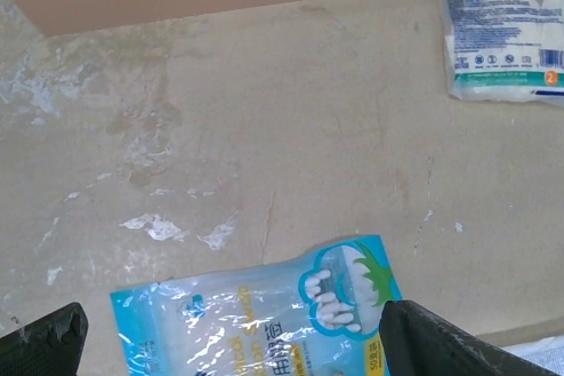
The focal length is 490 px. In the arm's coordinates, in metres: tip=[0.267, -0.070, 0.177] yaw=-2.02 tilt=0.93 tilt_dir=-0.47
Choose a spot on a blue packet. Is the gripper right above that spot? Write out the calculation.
Blue packet: pixel (235, 336)
Going straight down, the gripper lands at: (245, 296)
Error right in the image ~ -0.005 m
Error up in the image ~ -0.024 m
Image right, in the arm's axes = (cos(yaw), sin(yaw)) = (cos(-2.02), sin(-2.02)) = (-0.434, -0.901)
Image up, in the arm's axes = (-sin(yaw), cos(yaw)) = (0.901, -0.434)
Move = error right * image right + error up * image up = -0.005 * (-0.434, -0.901) + (-0.024) * (0.901, -0.434) = (-0.019, 0.015) m
New position = tip + move = (0.267, -0.070) + (-0.019, 0.015) = (0.248, -0.055) m
Distance to move = sqrt((-0.019)**2 + 0.015**2) = 0.024 m
Lined up (within 0.02 m)? 0.024 >= 0.02, so no
